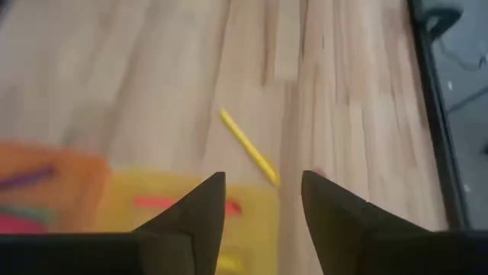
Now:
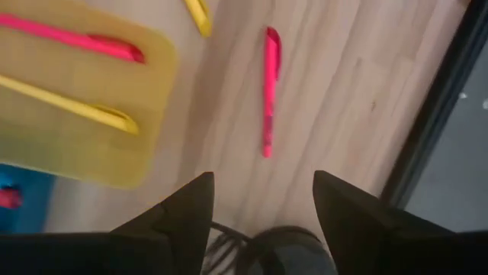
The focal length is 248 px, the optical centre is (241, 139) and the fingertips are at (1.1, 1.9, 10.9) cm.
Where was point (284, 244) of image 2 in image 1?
out of view
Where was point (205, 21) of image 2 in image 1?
[276, 177]
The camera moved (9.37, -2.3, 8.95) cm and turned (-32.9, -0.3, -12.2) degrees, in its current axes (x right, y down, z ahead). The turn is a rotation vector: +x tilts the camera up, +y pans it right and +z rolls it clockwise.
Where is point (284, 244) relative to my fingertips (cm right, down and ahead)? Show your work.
In image 1: out of view, so can't triangulate
Estimated depth ≈ 29.7 cm
Right of the camera = (x - centre x) · depth / focal length = (284 - 241) · 29.7 / 248 = 5.1 cm
Down from the camera = (y - centre y) · depth / focal length = (244 - 139) · 29.7 / 248 = 12.6 cm
Offset = (right, down, depth) - fingertips = (5.1, 12.6, 29.7) - (1.1, 1.9, 10.9) = (4.0, 10.7, 18.8) cm
Is that point where the fingertips would close? no
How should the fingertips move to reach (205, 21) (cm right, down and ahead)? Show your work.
In image 1: (276, 177)
Lens distortion: small
With the camera's turn undone = (276, 177) rotated by (32.9, 0.3, 12.2) degrees = (287, 36)
Disparity in x = 287 - 205 = 82 px
Pixels from centre = 287 - 241 = 46 px
Depth = (focal length · move right - pixels from centre · move ahead) / disparity = (248 · 9.37 - 46 · 8.95) / 82 = (2323.76 - 411.7) / 82 = 1912.06 / 82 = 23.3 cm
Right of the camera = (x - centre x) · depth / focal length = (205 - 241) · 23.3 / 248 = -3.4 cm
Down from the camera = (y - centre y) · depth / focal length = (21 - 139) · 23.3 / 248 = -11.1 cm
Offset = (right, down, depth) - fingertips = (-3.4, -11.1, 23.3) - (1.1, 1.9, 10.9) = (-4.5, -13.0, 12.4) cm
Is that point where the fingertips would close? no
